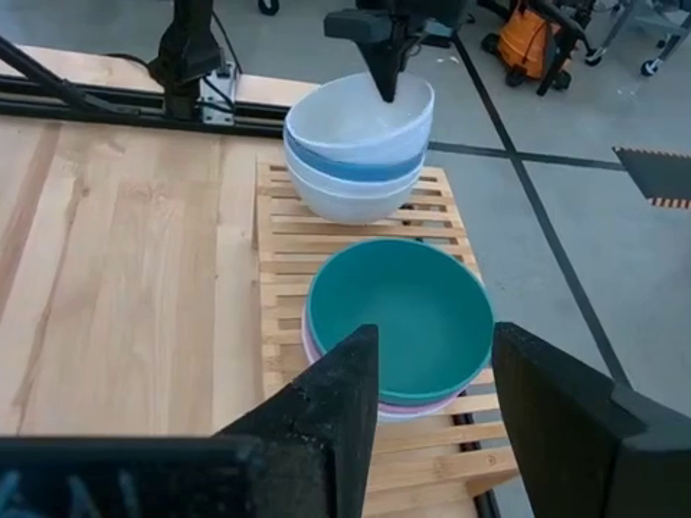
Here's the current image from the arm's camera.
How far would I have to move to get from the blue bowl seen at [351, 163] to the surface at [451, 394] in a straight line in centimeters?
Answer:
I get 23.1 cm.
Estimate the camera's range to the dark green bowl seen at [399, 320]. Measure in centimeters.
Answer:
The dark green bowl seen at [399, 320] sits about 40.2 cm away.
From where this photo was taken, how far away is the white bowl seen at [357, 107] in centimeters?
Answer:
About 51.3 cm from the camera.
Where along the depth axis is the blue bowl seen at [351, 163], counting from the camera in centimeters?
Answer:
It's roughly 44.4 cm from the lens.
Give me the depth of the surface at [199, 363]. Measure in centimeters.
Answer:
59.0 cm or so.
camera-to-surface at [644, 371] minus camera-to-surface at [451, 394] in centimeters?
Answer:
I'd say 144.0 cm.
Does the surface at [601, 469] fall at a range of less than 3 cm from the camera? Answer yes or no.
Answer:
no
